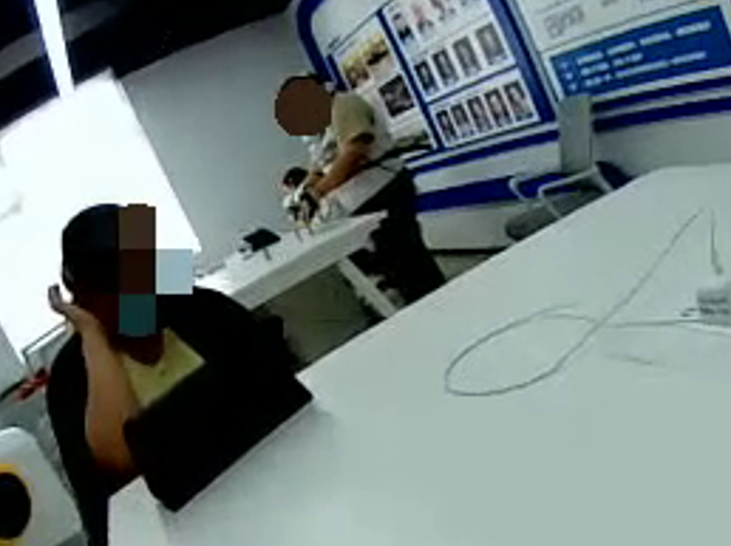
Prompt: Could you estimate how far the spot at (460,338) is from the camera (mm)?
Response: 711 millimeters.

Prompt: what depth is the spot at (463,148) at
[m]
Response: 3.87 meters.

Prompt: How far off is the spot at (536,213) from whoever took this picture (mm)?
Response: 2785 millimeters.

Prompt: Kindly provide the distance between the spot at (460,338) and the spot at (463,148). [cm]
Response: 333 centimeters.

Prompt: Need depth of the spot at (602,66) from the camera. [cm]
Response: 254 centimeters.

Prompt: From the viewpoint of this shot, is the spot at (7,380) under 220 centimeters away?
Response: Nope.

